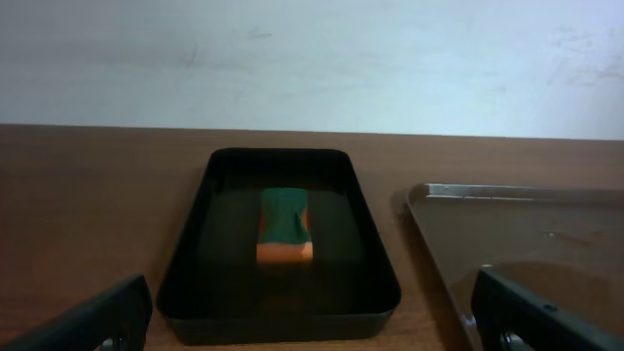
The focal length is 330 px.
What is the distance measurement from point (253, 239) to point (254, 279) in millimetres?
56

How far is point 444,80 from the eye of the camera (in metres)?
0.597

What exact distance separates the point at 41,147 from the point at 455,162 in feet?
2.228

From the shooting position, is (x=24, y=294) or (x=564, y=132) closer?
(x=24, y=294)

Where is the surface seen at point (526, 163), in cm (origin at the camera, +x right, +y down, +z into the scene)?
(37.4, -2.1, 56.3)

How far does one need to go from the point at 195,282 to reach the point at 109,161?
0.302m

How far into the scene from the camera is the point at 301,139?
23.76 inches

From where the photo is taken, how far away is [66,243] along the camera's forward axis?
34.1 centimetres

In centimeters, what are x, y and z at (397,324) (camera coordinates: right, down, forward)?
(7.3, 12.7, 27.8)

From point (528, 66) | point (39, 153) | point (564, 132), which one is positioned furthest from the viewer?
point (564, 132)

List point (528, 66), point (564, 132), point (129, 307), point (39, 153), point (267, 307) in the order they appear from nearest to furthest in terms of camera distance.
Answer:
1. point (129, 307)
2. point (267, 307)
3. point (39, 153)
4. point (528, 66)
5. point (564, 132)

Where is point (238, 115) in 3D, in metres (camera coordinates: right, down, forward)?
(-0.137, -0.112, 0.607)

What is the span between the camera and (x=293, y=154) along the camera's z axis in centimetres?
46.2

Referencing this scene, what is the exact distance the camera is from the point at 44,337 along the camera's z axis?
2.41 inches

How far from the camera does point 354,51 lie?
56.1cm

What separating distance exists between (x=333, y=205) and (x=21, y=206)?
0.378 meters

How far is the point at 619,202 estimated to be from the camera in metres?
0.461

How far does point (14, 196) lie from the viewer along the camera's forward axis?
0.407 metres

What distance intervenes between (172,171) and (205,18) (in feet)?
0.826

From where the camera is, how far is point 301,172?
0.475 metres

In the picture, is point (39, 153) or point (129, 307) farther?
point (39, 153)

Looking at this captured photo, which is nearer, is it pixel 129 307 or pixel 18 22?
pixel 129 307

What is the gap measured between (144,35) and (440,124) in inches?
21.76
